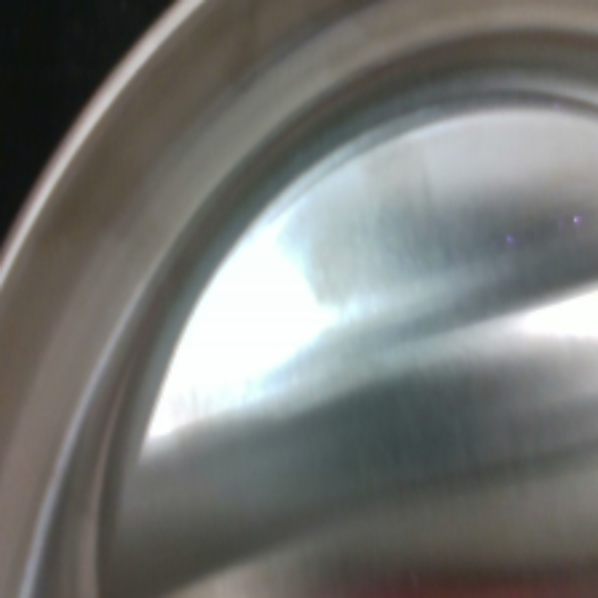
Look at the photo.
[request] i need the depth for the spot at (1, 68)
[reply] 97 mm
